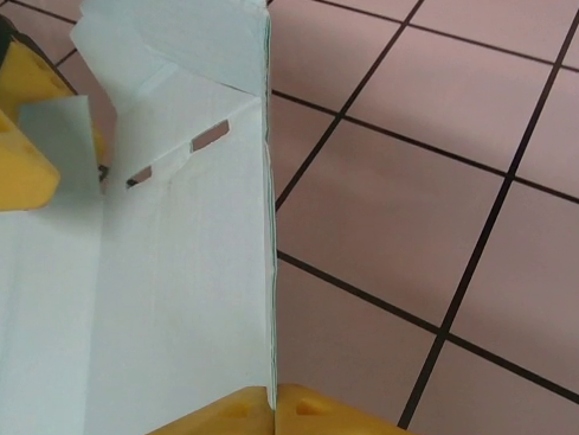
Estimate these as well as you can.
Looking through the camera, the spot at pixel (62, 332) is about 18.2 centimetres away.
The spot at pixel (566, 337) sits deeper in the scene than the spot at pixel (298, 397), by 12.3 centimetres.
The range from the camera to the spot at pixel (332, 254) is 23.2 centimetres.
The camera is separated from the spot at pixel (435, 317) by 21.2 centimetres.
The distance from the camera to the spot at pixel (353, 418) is 7.4 centimetres.
